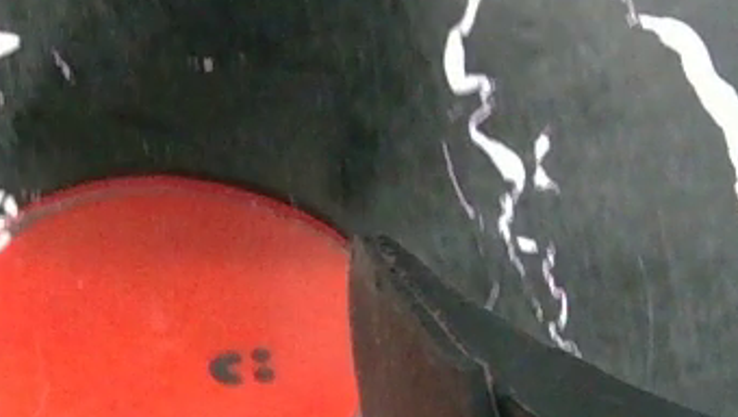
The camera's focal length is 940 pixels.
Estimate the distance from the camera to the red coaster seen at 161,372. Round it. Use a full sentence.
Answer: The red coaster seen at 161,372 appears at a camera distance of 17 cm.
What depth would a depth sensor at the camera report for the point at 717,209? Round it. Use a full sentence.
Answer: Seen from the camera, the point at 717,209 lies at a depth of 17 cm.
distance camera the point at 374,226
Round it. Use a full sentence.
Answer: Seen from the camera, the point at 374,226 lies at a depth of 16 cm.
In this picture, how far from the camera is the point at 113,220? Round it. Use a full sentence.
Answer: By my estimate, the point at 113,220 is 15 cm from the camera.
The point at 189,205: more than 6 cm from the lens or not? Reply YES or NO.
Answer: YES
